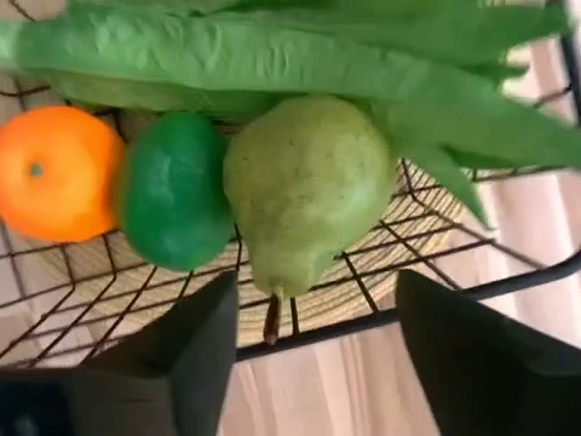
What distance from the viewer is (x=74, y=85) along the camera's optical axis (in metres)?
0.202

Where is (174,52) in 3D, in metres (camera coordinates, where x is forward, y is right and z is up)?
(0.178, -0.053, 0.076)

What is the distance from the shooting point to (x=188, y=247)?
0.599 ft

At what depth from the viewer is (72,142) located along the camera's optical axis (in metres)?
0.184

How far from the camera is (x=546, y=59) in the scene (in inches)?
9.83

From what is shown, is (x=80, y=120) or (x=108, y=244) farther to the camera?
(x=108, y=244)

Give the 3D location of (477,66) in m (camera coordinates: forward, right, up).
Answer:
(0.164, 0.079, 0.064)

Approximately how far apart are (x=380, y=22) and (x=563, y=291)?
8.40 inches

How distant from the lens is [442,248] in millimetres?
253

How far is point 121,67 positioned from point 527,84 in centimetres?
24.2

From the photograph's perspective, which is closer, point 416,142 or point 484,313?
point 484,313

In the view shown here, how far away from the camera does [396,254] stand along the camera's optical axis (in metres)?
0.252

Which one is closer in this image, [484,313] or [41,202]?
[484,313]

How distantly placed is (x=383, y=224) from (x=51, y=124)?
190mm

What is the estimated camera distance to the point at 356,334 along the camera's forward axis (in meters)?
0.260

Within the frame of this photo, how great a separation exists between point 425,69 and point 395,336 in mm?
172

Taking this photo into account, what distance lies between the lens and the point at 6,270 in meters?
0.255

